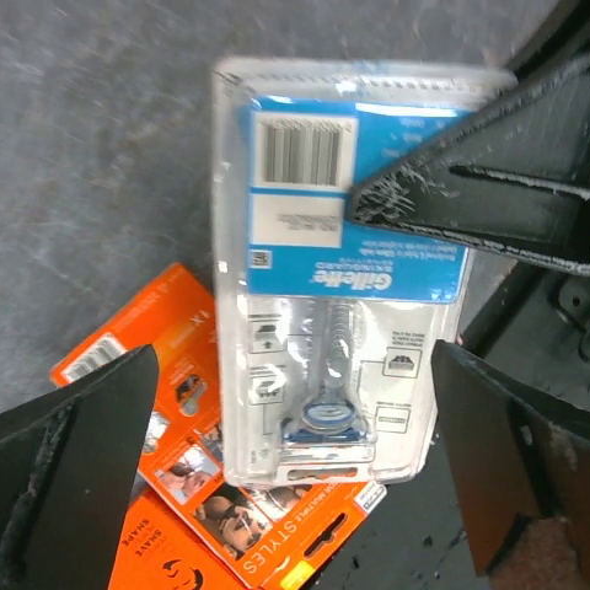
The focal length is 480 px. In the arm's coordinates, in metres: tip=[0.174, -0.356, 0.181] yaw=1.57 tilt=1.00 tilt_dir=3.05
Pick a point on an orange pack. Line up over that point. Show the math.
Orange pack: pixel (272, 534)
Spot straight below the gripper: (280, 356)
Gap right in the picture ~ 0.003 m
Gap up in the picture ~ -0.105 m
Picture right, in the arm's axes = (cos(yaw), sin(yaw)) = (cos(1.57), sin(1.57)) = (0.001, 1.000)
Picture up, in the arm's axes = (-sin(yaw), cos(yaw)) = (-1.000, 0.001)
Move = gap right * picture right + gap up * picture up = 0.003 * (0.001, 1.000) + (-0.105) * (-1.000, 0.001) = (0.105, 0.003) m
Goal = tip + move = (0.174, -0.356) + (0.105, 0.003) = (0.279, -0.353) m
Distance to move = sqrt(0.105**2 + 0.003**2) = 0.105 m
Lined up already (within 0.02 m)? 0.105 >= 0.02, so no
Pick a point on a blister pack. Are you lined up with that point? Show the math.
Blister pack: pixel (334, 307)
Spot straight below the gripper: (280, 356)
Gap right in the picture ~ 0.020 m
Gap up in the picture ~ 0.019 m
Picture right, in the arm's axes = (cos(yaw), sin(yaw)) = (cos(1.57), sin(1.57)) = (0.001, 1.000)
Picture up, in the arm's axes = (-sin(yaw), cos(yaw)) = (-1.000, 0.001)
Move = gap right * picture right + gap up * picture up = 0.020 * (0.001, 1.000) + 0.019 * (-1.000, 0.001) = (-0.019, 0.020) m
Goal = tip + move = (0.174, -0.356) + (-0.019, 0.020) = (0.155, -0.336) m
Distance to move = sqrt((-0.019)**2 + 0.020**2) = 0.028 m
Lined up (within 0.02 m)? 0.028 >= 0.02, so no
